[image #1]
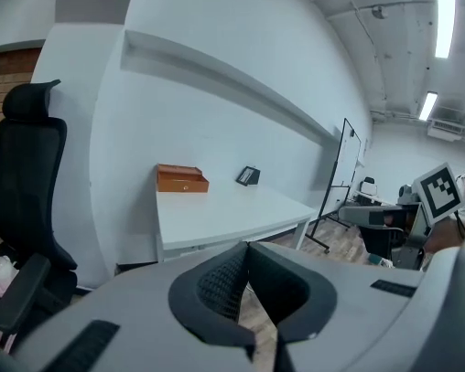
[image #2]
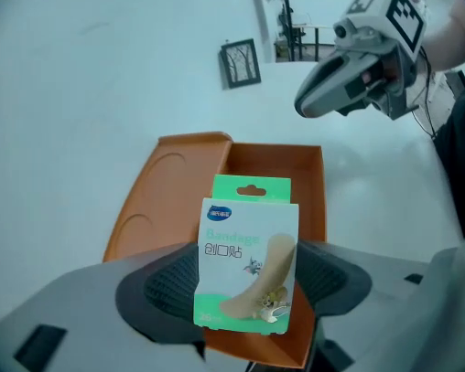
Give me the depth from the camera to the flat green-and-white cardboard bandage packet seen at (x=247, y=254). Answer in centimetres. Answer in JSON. {"value_cm": 8.8}
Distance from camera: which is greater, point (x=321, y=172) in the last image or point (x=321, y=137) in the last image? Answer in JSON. {"value": "point (x=321, y=137) in the last image"}
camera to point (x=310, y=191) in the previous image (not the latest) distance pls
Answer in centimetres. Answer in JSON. {"value_cm": 205.1}
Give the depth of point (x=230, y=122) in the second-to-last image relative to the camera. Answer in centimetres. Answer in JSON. {"value_cm": 100.7}
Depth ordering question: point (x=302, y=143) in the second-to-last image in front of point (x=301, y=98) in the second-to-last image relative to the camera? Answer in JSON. {"value": false}
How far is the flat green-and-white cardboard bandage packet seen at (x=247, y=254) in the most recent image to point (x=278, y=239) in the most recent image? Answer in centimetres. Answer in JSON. {"value_cm": 2.3}
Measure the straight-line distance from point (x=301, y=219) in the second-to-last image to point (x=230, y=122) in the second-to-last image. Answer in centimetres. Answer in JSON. {"value_cm": 85.2}
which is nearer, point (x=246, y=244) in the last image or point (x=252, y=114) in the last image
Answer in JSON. {"value": "point (x=246, y=244) in the last image"}
